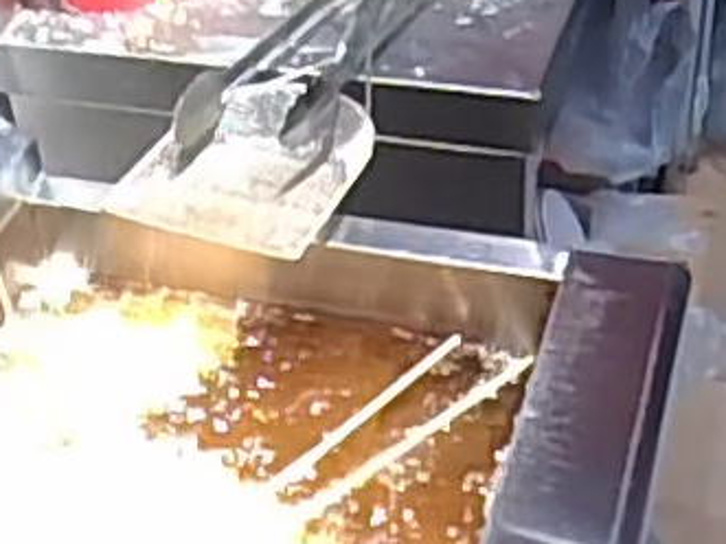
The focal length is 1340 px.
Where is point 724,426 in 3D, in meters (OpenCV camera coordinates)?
(0.480, 0.205, 1.823)

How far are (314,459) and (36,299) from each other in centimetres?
24.9

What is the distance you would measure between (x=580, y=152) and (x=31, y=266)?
91.4cm

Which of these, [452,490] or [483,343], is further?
[483,343]

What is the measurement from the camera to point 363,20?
1030 millimetres

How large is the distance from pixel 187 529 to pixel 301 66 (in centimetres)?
39.7

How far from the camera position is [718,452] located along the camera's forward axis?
181.0cm

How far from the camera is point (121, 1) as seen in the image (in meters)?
1.109

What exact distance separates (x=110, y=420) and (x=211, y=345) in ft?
0.310

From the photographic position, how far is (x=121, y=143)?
1.129 metres

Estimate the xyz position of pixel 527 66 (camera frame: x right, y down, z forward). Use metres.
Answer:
(0.130, -0.163, 1.070)

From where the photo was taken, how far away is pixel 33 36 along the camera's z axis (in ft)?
3.594

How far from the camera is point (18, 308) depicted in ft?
3.008

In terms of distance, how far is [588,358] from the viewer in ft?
2.559

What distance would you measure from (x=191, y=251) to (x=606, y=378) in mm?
287

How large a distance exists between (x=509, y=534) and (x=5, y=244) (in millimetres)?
459

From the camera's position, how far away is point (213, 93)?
3.132 ft

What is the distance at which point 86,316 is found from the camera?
91.5 cm

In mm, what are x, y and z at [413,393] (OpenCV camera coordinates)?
(31, 77, 858)
